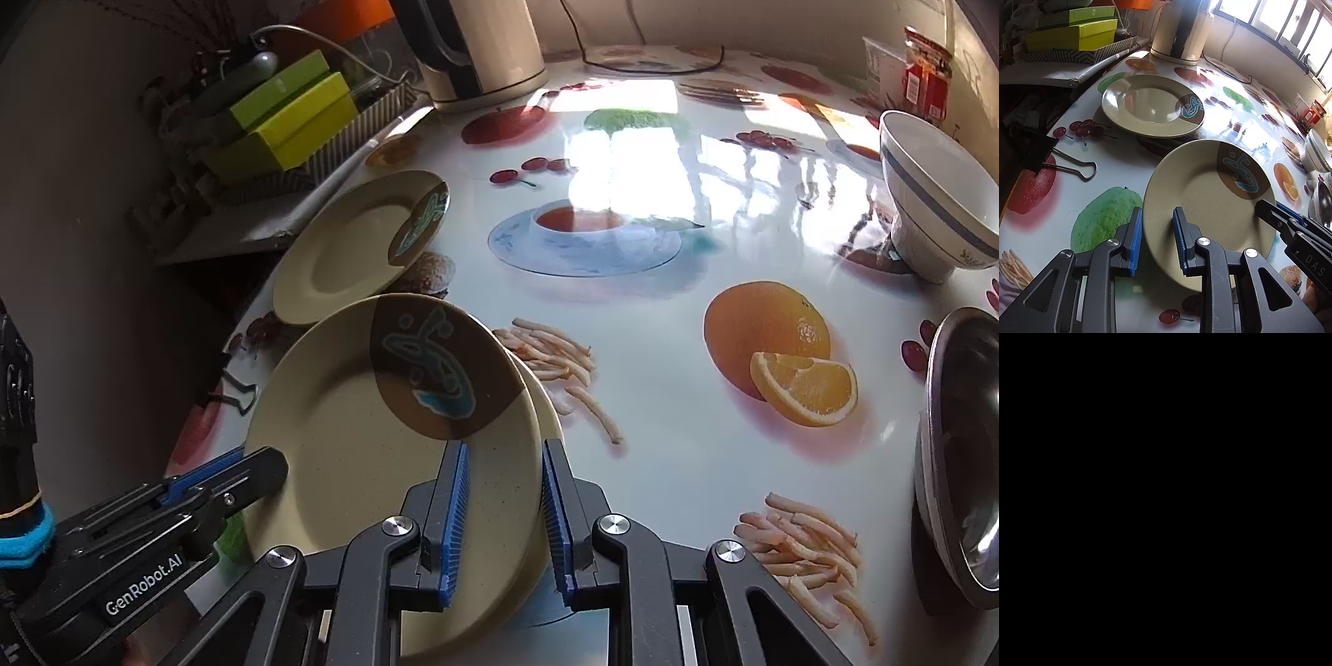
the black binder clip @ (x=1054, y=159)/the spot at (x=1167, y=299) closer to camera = the spot at (x=1167, y=299)
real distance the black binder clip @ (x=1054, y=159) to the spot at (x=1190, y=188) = 0.15 m
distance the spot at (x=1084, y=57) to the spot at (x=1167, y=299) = 0.44 m
